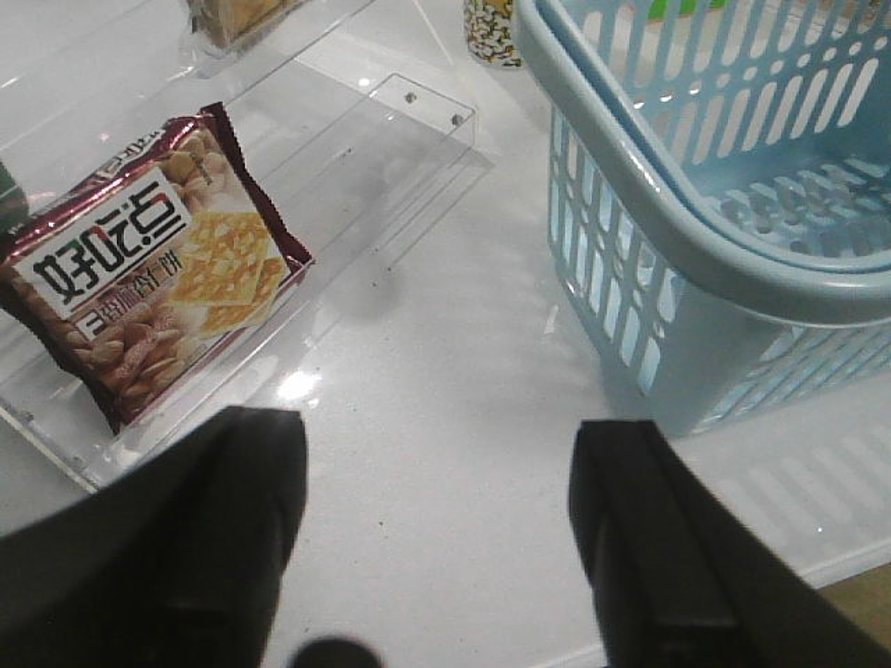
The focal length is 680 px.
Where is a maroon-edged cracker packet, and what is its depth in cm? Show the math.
Location: (164, 253)
Opposite edges: (45, 343), (261, 190)
Size in the image = sqrt((261 - 45)**2 + (343 - 190)**2) = 265 px
Real size ~ 13.5 cm
Distance = focal length * real size / size in the image = 680 * 13.5 / 265 = 34.6 cm
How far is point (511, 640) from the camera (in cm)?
32.4
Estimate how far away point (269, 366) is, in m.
0.413
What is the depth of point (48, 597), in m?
0.064
